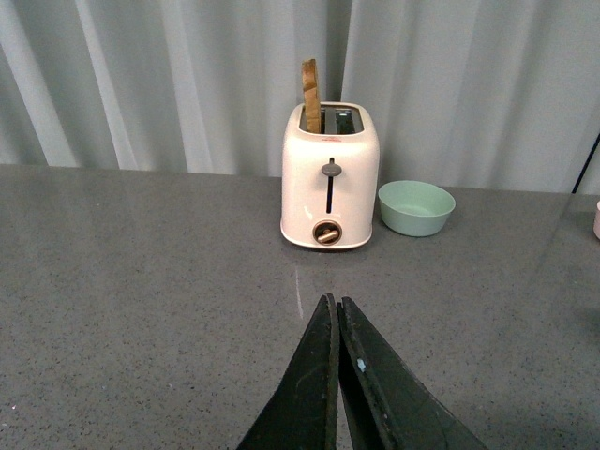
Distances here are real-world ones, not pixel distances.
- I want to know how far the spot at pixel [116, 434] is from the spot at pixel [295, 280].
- roughly 255 millimeters
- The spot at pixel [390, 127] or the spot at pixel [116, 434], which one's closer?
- the spot at pixel [116, 434]
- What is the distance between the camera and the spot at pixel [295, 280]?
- roughly 490 millimeters
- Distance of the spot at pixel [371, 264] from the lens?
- roughly 522 millimeters
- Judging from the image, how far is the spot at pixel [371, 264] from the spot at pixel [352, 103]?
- roughly 302 millimeters
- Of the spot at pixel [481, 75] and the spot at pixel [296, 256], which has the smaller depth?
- the spot at pixel [296, 256]
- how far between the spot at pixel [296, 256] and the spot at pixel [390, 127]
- roughly 339 millimeters
